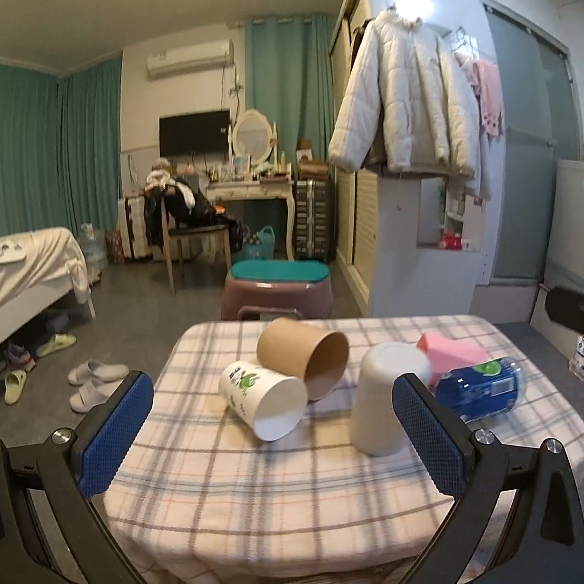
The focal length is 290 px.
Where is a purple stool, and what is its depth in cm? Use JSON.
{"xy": [257, 286], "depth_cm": 83.3}
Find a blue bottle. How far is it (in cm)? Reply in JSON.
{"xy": [479, 391], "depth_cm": 23.6}
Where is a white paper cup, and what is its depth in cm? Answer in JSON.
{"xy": [271, 400], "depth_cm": 26.3}
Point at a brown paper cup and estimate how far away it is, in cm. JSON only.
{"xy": [302, 351], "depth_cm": 30.9}
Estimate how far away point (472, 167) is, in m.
0.83
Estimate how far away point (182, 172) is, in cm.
258.9
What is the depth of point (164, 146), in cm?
252.5
